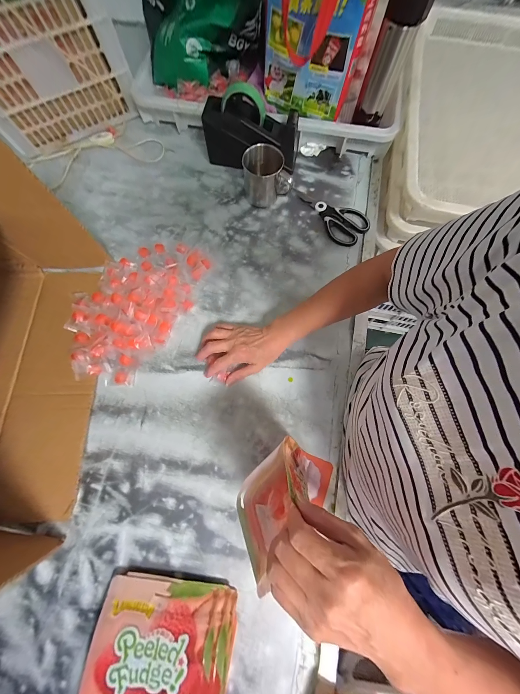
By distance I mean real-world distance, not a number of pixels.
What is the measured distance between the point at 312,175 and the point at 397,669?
755 millimetres

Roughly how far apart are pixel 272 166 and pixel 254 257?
19.6cm

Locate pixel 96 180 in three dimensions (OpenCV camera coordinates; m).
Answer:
(-0.388, -0.396, 0.566)

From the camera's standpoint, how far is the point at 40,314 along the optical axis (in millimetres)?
442

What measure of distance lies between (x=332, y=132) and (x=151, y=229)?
0.447 meters

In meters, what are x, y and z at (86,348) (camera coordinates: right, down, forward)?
(-0.310, 0.003, 0.425)

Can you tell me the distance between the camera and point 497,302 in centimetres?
19.5

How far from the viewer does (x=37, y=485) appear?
388mm

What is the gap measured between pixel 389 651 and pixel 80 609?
1.388 feet

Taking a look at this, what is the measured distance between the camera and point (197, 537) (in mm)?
364

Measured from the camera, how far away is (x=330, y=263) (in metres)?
0.504

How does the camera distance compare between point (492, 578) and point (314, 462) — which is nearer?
point (492, 578)

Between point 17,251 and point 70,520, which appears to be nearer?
point 70,520

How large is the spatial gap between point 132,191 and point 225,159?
230 millimetres

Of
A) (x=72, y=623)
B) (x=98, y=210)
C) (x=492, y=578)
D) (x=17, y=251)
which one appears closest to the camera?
(x=492, y=578)

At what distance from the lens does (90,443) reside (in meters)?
0.406

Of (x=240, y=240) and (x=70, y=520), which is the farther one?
(x=240, y=240)

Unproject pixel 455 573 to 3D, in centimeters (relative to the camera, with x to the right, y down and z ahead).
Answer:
(15.0, 17.4, 18.4)

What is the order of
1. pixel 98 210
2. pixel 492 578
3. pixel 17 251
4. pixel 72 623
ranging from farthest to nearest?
pixel 98 210, pixel 17 251, pixel 72 623, pixel 492 578

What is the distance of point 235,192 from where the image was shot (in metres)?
0.558

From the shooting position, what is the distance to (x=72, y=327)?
0.436 m

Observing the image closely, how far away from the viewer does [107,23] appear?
46.7 cm

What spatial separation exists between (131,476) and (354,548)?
1.135 feet
